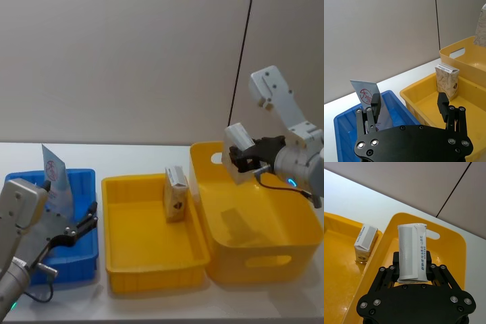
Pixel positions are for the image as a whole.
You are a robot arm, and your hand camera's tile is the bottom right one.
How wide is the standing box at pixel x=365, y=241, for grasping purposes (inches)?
1.5in
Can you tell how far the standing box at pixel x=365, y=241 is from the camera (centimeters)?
28.0cm
